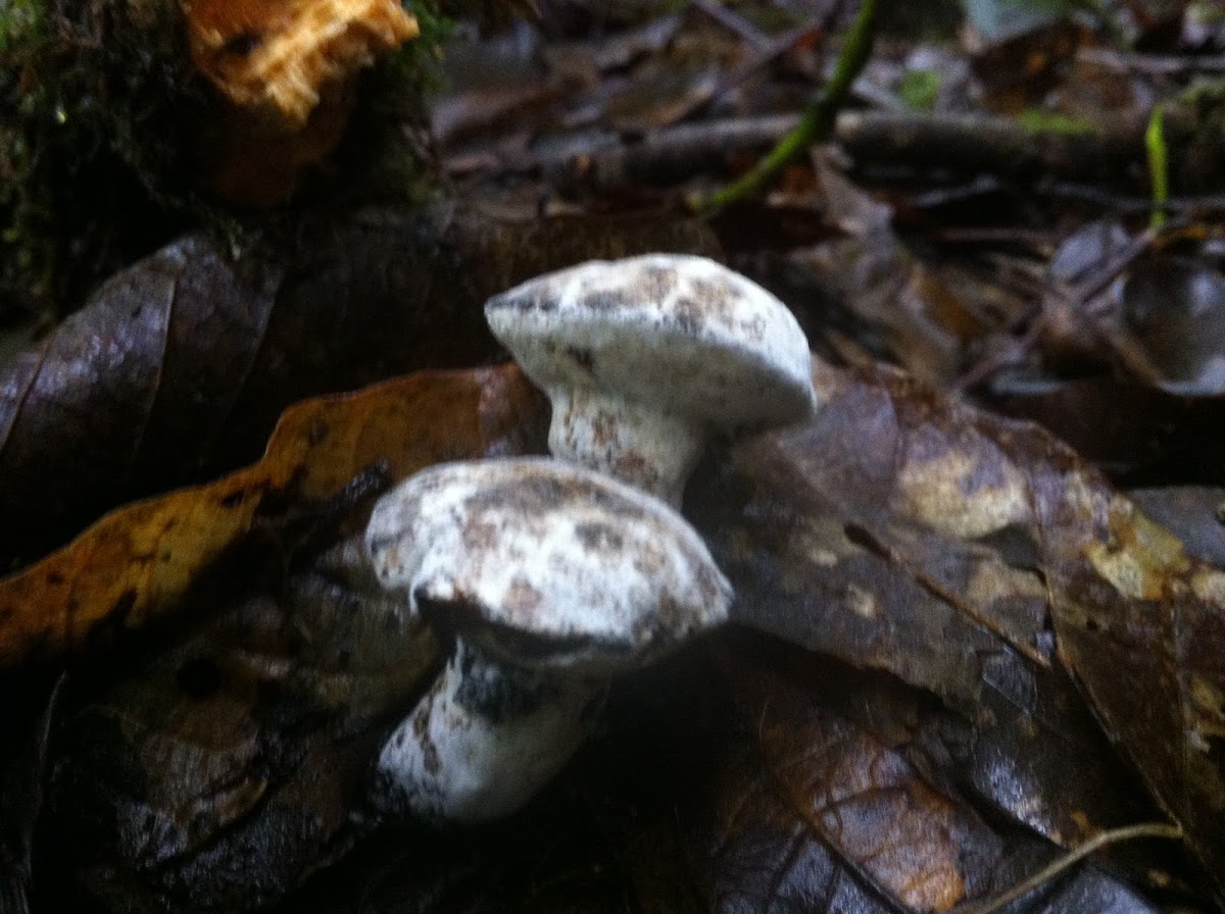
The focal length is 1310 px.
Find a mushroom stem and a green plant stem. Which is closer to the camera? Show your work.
Mushroom stem: at (484, 741), depth ~ 19.8 cm
Green plant stem: at (1158, 166), depth ~ 44.8 cm
Comparison: 19.8 < 44.8
Closer to the camera: mushroom stem
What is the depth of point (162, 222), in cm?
24.3
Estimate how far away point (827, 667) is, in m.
0.21
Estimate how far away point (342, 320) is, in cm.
24.3
